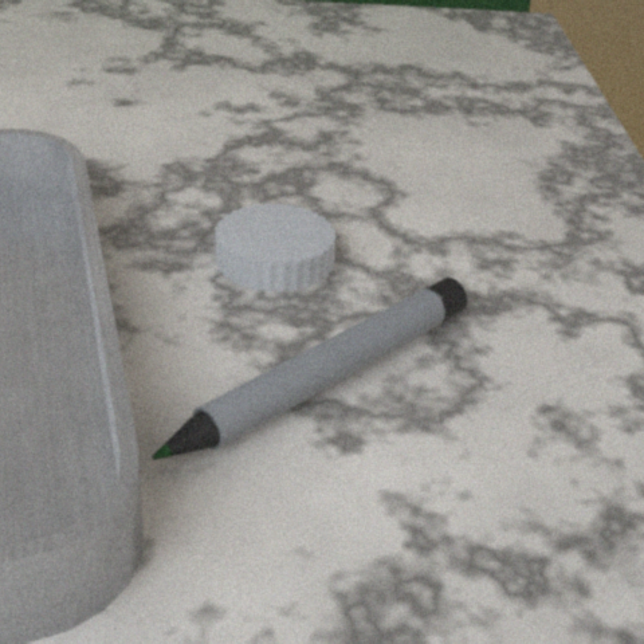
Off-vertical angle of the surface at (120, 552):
0 deg
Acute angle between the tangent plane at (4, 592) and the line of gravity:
0 deg
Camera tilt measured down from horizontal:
34 deg
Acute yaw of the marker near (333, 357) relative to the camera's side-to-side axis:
44 deg
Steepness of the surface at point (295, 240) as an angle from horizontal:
0 deg
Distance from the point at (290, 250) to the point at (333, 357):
70 mm
